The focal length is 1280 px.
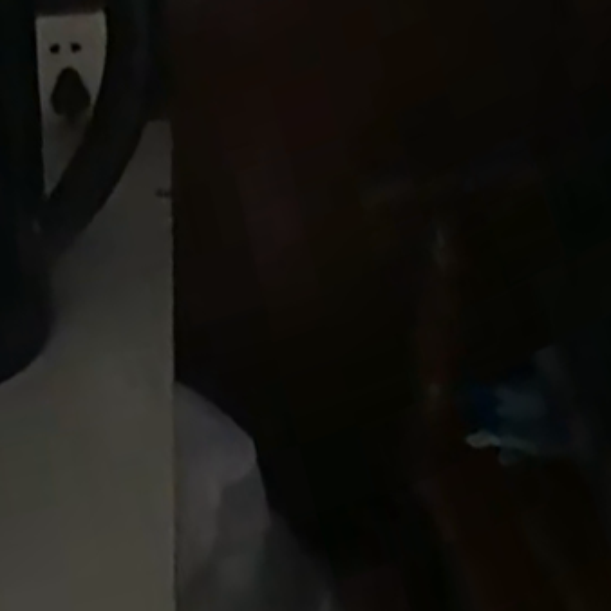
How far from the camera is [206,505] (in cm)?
106.0

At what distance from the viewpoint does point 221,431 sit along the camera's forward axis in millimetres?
1044

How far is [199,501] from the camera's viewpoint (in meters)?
1.052

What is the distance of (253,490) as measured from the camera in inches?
42.83

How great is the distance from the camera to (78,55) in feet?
3.331

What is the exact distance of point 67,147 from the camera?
39.64 inches

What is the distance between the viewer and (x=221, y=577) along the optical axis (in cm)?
110.4
